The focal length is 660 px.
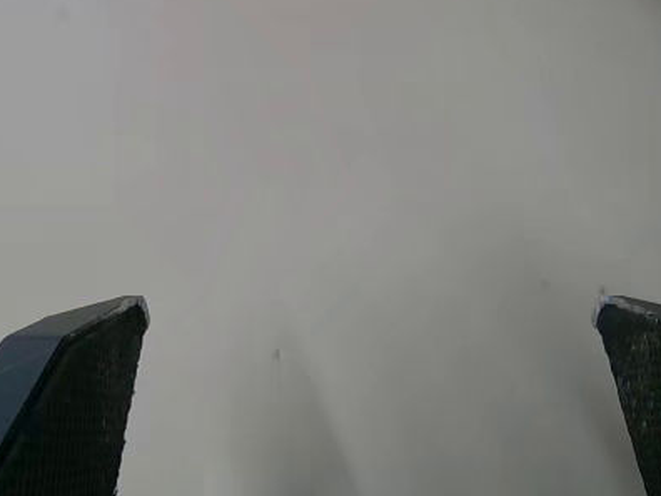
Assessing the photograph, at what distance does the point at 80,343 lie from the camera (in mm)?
75

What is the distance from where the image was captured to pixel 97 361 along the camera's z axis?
8.0 cm

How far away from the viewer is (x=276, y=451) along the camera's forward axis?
16.2 centimetres

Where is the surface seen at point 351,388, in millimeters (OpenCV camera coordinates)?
(5, 37, 173)

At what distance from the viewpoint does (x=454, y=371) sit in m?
0.172

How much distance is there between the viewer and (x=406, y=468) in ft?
0.521

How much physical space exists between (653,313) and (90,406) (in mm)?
73

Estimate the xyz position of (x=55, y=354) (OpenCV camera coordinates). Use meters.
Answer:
(-0.030, 0.012, 0.069)

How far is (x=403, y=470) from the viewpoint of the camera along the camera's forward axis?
0.159 meters

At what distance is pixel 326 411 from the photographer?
16.9 cm

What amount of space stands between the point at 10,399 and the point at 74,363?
10 mm

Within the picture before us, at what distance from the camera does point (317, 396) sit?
172 millimetres

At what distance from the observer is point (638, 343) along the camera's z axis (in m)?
0.090

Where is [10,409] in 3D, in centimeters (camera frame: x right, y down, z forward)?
(-3.1, 1.6, 6.1)
